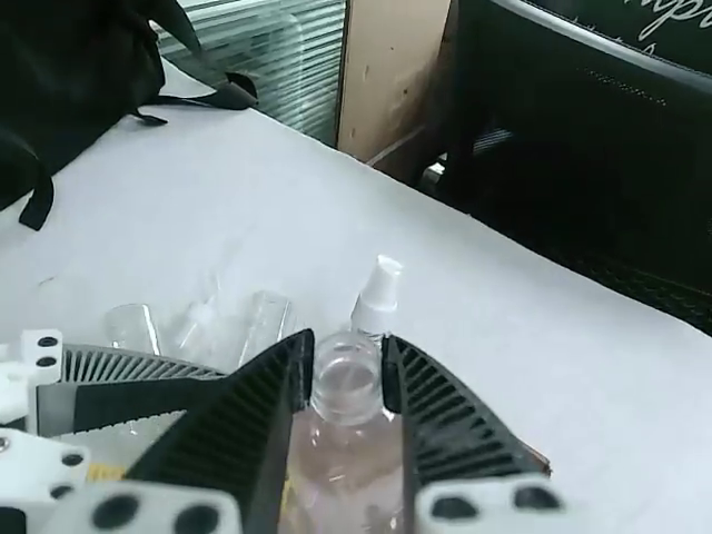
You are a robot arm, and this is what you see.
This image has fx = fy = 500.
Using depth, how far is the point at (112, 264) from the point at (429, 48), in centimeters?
Approximately 163.3 centimeters.
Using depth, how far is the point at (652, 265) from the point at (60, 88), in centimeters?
Approximately 73.3 centimeters.
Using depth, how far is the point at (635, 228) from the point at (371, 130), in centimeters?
Approximately 125.0 centimeters.
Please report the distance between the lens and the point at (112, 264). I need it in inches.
Approximately 18.0 inches.
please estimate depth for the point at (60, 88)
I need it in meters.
Approximately 0.530 meters.
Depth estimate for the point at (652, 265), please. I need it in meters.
Approximately 0.660 meters.
